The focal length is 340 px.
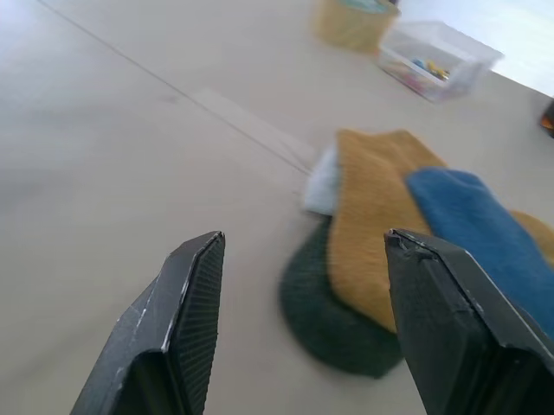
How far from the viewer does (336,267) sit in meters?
0.17

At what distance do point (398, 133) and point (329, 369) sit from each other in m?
0.18

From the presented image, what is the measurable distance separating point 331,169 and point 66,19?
1.033 ft

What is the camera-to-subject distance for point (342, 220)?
0.605 feet

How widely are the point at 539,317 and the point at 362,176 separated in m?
0.11

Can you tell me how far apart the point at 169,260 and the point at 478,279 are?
65 mm

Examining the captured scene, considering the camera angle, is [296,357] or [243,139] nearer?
[296,357]

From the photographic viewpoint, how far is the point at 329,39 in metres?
0.43

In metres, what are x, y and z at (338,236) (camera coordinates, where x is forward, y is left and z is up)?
(0.178, -0.035, -0.015)

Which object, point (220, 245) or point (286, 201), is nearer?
point (220, 245)

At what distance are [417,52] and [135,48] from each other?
324mm

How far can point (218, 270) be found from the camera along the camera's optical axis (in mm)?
95

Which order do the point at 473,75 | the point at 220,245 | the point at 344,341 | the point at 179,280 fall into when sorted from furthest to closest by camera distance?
the point at 473,75 → the point at 344,341 → the point at 220,245 → the point at 179,280

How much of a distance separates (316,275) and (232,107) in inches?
6.83

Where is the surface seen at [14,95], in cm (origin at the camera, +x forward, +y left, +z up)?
(23.9, 18.3, 7.9)

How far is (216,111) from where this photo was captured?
0.28m

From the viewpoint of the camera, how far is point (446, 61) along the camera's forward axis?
41.3 cm

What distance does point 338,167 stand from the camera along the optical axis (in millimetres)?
217

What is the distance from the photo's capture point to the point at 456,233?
0.589 ft

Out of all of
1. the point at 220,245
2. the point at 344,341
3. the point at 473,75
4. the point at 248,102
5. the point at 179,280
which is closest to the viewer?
the point at 179,280

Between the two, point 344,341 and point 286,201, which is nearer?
point 344,341

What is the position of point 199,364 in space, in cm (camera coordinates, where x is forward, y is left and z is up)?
(7.1, 1.5, -3.3)

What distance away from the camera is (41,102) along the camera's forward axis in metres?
0.24
